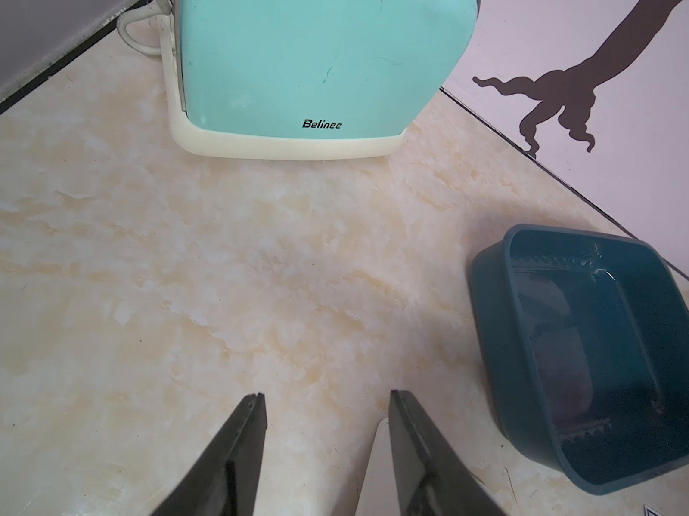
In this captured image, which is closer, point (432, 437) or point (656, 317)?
point (432, 437)

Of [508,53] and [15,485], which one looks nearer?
[15,485]

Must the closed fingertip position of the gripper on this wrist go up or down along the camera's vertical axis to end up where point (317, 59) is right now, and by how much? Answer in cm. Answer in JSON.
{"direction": "up", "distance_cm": 19.1}

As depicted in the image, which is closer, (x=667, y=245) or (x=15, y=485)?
(x=15, y=485)

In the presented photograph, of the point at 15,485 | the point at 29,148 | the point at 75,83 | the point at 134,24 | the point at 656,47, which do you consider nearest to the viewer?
the point at 15,485

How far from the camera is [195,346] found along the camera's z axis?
23.6 centimetres

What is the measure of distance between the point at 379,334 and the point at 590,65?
504mm

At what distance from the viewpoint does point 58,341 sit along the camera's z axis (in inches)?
7.84

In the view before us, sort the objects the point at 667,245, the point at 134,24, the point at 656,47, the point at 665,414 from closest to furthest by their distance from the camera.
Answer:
the point at 134,24, the point at 656,47, the point at 665,414, the point at 667,245

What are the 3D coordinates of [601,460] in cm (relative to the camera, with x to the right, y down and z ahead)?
(27.4, 20.4, 33.7)

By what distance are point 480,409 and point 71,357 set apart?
390 millimetres

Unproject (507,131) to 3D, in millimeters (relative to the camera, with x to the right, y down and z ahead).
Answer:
(307, -225, 565)

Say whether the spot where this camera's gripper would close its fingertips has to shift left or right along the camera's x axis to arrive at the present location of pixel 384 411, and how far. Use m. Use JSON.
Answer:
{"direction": "right", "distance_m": 0.045}

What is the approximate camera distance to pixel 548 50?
1.484 feet

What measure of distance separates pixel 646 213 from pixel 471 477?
2.702ft

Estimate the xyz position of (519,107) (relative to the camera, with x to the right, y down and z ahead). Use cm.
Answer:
(30.8, -25.0, 52.9)

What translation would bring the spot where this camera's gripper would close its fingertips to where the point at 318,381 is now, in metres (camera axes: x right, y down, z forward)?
(-0.018, 0.060, 0.176)

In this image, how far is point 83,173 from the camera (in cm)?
23.4

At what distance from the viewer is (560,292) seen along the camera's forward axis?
1.489ft

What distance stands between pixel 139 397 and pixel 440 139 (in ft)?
1.556

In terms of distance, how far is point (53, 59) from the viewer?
26.7 centimetres

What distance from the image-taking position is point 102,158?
24.4 centimetres

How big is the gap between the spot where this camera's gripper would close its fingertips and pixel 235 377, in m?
0.177

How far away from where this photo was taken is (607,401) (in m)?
0.426

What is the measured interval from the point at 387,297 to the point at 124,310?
0.821 ft

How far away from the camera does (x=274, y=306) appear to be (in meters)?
0.274

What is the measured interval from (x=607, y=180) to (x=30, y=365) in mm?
860
